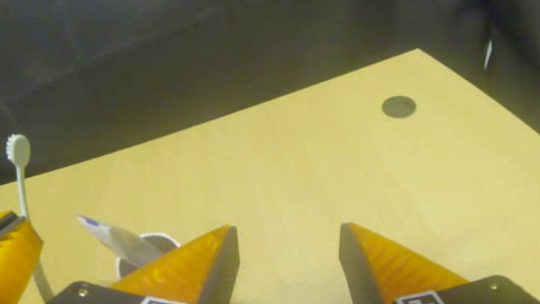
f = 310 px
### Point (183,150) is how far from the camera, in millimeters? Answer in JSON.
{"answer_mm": 517}

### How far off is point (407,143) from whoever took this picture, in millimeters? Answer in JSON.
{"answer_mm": 388}

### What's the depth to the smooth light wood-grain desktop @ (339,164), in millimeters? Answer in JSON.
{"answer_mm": 403}

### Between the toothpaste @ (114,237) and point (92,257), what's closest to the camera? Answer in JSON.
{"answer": "toothpaste @ (114,237)"}

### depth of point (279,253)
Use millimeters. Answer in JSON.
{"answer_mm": 334}

